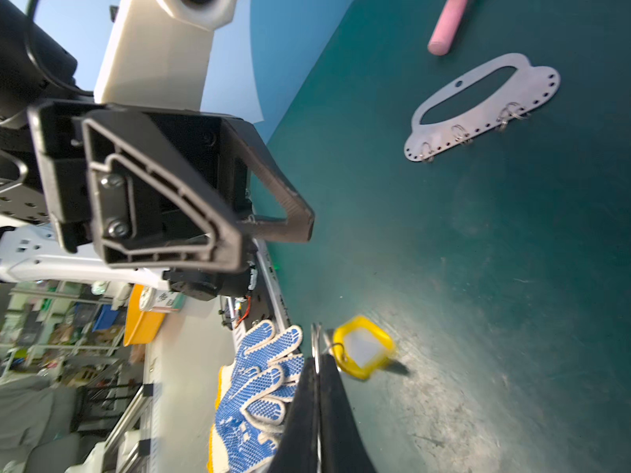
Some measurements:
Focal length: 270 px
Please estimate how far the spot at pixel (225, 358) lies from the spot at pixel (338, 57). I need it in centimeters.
59.1 centimeters
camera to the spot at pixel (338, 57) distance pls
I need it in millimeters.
512 millimeters
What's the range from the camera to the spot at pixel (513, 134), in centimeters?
24.9 centimeters
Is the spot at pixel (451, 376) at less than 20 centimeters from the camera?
no
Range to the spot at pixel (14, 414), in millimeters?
1925 millimeters
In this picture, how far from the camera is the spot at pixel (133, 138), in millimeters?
99 millimeters
